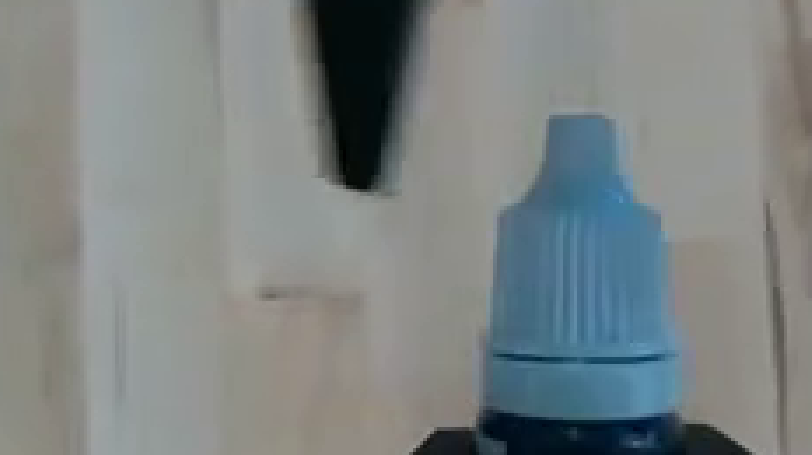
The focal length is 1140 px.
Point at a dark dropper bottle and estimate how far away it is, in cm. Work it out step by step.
Position in the image: (582, 337)
Edge pixels: (484, 407), (677, 407)
Size in the image = 677 − 484 = 193 px
Physical size ≈ 1.6 cm
Depth = focal length × physical size ÷ size in the image = 1140 × 1.6 ÷ 193 = 9.5 cm
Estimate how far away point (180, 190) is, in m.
0.367
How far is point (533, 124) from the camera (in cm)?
37.2
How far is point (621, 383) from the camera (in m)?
0.093
